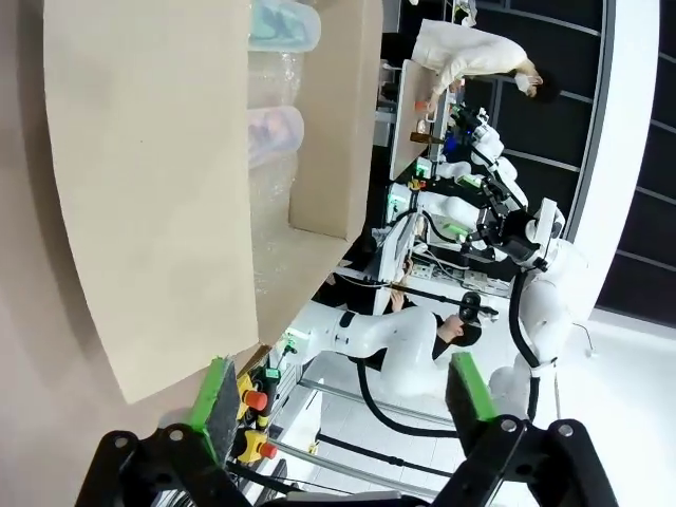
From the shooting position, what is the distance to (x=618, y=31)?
8.888 feet

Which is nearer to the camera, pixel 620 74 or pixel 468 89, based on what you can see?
pixel 620 74

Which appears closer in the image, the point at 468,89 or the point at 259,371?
the point at 259,371

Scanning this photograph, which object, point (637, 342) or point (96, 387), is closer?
point (96, 387)

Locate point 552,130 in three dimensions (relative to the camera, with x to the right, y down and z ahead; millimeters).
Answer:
(2569, -1535, 3891)

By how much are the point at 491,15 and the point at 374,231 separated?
3281mm

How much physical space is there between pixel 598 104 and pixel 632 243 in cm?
183.5

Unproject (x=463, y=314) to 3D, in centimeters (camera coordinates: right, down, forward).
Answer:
(68.3, 29.9, 199.3)

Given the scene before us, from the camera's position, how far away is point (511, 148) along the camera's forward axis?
4.238 metres

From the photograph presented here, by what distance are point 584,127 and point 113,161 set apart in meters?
4.873

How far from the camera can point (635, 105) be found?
300.7 centimetres

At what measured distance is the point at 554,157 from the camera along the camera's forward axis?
4043 millimetres

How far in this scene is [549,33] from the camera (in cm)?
332.7

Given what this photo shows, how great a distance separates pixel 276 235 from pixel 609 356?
4.895 m

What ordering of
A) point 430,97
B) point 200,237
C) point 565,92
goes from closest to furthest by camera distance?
point 200,237 → point 430,97 → point 565,92

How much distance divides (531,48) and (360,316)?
4.209 meters

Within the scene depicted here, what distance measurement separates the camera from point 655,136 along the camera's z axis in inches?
124.82

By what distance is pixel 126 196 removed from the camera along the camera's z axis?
200 mm

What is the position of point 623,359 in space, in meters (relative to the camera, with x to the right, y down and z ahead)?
(3.536, 1.241, 3.681)

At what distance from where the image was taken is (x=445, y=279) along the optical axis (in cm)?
502.9

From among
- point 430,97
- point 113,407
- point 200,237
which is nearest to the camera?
point 200,237

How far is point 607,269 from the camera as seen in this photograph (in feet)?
13.151

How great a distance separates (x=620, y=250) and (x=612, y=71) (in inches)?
89.98
